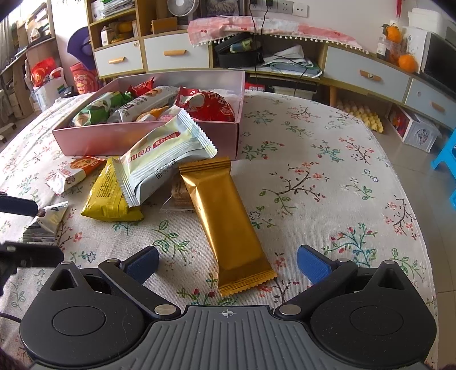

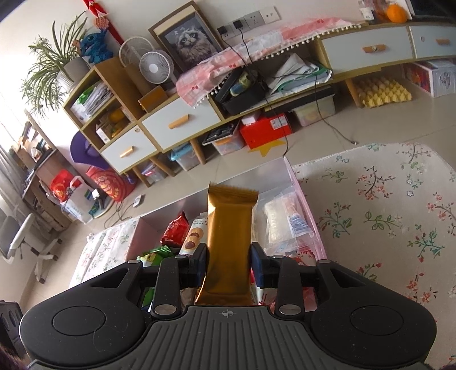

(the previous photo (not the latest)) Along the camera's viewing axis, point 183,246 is 155 millimetres out.
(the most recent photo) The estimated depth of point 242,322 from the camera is 52 millimetres.
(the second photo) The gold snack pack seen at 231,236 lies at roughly 134 millimetres from the camera.
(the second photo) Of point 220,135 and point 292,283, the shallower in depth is point 292,283.
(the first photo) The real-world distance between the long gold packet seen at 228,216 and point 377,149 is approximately 245 millimetres.
